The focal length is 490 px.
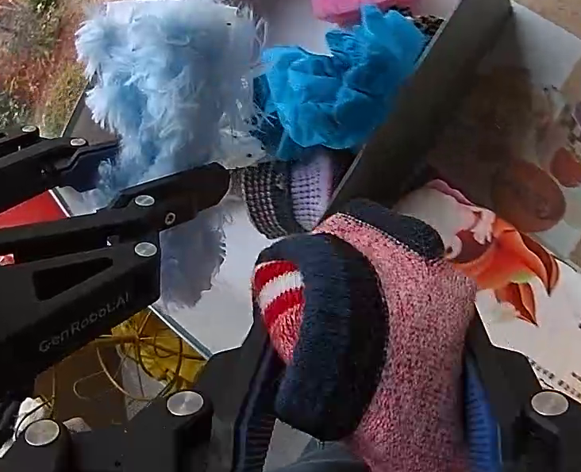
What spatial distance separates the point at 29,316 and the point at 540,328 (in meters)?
0.219

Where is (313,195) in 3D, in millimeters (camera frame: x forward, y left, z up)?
(296, -14, 24)

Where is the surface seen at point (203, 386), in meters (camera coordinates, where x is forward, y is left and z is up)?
(0.090, 0.017, -0.029)

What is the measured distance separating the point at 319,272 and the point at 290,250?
1.1 centimetres

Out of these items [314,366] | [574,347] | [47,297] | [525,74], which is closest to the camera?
[314,366]

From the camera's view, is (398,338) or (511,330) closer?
(398,338)

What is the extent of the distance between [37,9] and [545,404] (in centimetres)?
275.2

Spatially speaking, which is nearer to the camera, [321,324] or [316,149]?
[321,324]

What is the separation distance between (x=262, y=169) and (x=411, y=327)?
224mm

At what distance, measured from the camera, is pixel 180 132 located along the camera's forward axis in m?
0.177

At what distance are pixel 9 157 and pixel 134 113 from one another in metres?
0.056

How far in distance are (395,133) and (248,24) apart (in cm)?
10.2

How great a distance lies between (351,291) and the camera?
0.093 meters

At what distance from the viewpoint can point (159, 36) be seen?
0.536ft

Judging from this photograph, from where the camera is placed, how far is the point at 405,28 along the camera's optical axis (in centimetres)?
22.3

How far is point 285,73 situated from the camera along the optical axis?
246 millimetres

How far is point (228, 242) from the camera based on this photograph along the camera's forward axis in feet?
1.212

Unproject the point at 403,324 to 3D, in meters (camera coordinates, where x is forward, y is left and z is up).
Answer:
(0.095, -0.022, -0.018)

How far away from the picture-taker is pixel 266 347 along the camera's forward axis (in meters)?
0.099

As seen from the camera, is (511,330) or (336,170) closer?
(511,330)

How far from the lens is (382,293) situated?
98 millimetres

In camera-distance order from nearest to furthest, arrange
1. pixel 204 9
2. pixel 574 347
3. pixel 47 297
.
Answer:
pixel 47 297 → pixel 204 9 → pixel 574 347

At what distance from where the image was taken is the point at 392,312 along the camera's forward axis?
0.096 m
